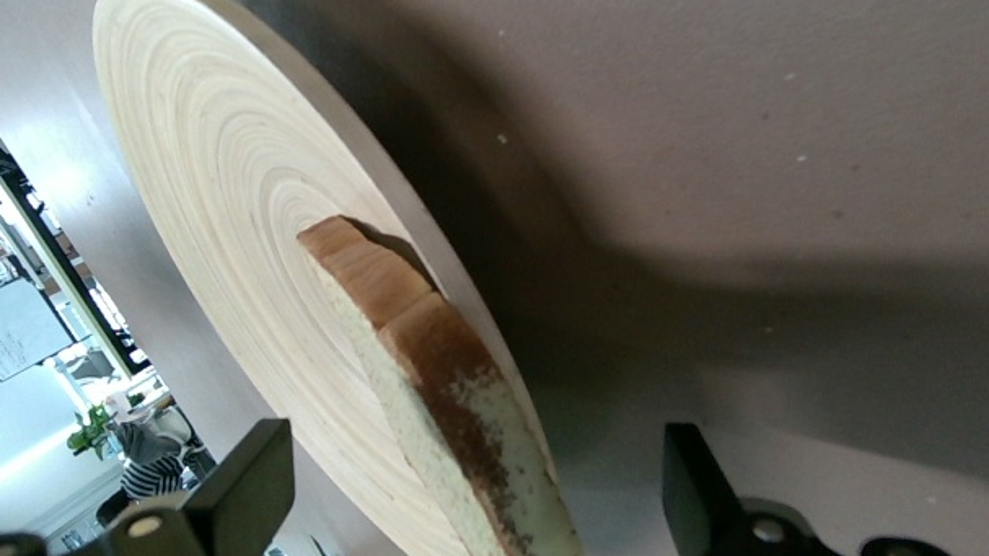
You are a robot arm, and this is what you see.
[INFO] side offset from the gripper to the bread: 2 millimeters to the left
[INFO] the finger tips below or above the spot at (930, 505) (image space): above
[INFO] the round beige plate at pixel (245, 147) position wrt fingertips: 107 millimeters to the left, 72 millimeters up, 112 millimeters forward
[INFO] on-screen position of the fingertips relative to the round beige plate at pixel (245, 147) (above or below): below
